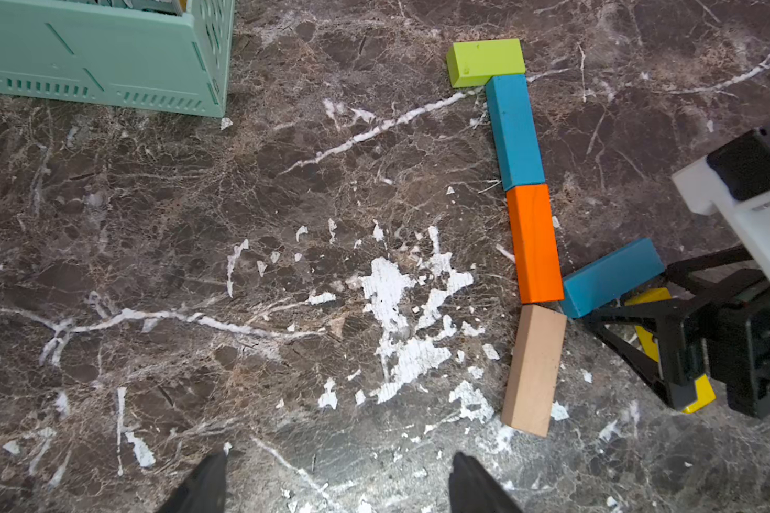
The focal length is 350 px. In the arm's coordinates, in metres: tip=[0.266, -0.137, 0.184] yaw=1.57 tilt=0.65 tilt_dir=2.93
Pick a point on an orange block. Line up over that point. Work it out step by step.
Orange block: at (536, 254)
Going straight down, the gripper lands at: (303, 389)
Offset right in the picture ≈ 0.182 m
Offset up in the picture ≈ 0.096 m
Picture right, in the arm's axes = (cos(yaw), sin(yaw)) = (cos(1.57), sin(1.57)) = (0.001, 1.000)
Picture up, in the arm's axes = (-sin(yaw), cos(yaw)) = (-1.000, 0.001)
Move = offset right · picture right + offset up · picture up = 0.182 · (0.001, 1.000) + 0.096 · (-1.000, 0.001) = (-0.096, 0.182) m
Goal = tip + move = (0.266, -0.137) + (-0.096, 0.182) = (0.170, 0.045) m
Length of the move = √((-0.096)² + 0.182²) = 0.206 m
Lined up before the move (within 0.02 m)? 0.206 ≥ 0.02, so no
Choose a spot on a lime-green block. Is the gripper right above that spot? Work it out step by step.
Lime-green block: at (477, 59)
Going straight down, the gripper lands at: (303, 389)
Offset right in the picture ≈ 0.141 m
Offset up in the picture ≈ 0.248 m
Picture right, in the arm's axes = (cos(yaw), sin(yaw)) = (cos(1.57), sin(1.57)) = (0.001, 1.000)
Picture up, in the arm's axes = (-sin(yaw), cos(yaw)) = (-1.000, 0.001)
Move = offset right · picture right + offset up · picture up = 0.141 · (0.001, 1.000) + 0.248 · (-1.000, 0.001) = (-0.248, 0.141) m
Goal = tip + move = (0.266, -0.137) + (-0.248, 0.141) = (0.018, 0.004) m
Length of the move = √((-0.248)² + 0.141²) = 0.285 m
Lined up (within 0.02 m)? 0.285 ≥ 0.02, so no
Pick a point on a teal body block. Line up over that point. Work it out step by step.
Teal body block: at (508, 101)
Going straight down, the gripper lands at: (303, 389)
Offset right in the picture ≈ 0.166 m
Offset up in the picture ≈ 0.215 m
Picture right, in the arm's axes = (cos(yaw), sin(yaw)) = (cos(1.57), sin(1.57)) = (0.001, 1.000)
Picture up, in the arm's axes = (-sin(yaw), cos(yaw)) = (-1.000, 0.001)
Move = offset right · picture right + offset up · picture up = 0.166 · (0.001, 1.000) + 0.215 · (-1.000, 0.001) = (-0.215, 0.166) m
Goal = tip + move = (0.266, -0.137) + (-0.215, 0.166) = (0.051, 0.029) m
Length of the move = √((-0.215)² + 0.166²) = 0.272 m
Lined up before the move (within 0.02 m)? 0.272 ≥ 0.02, so no
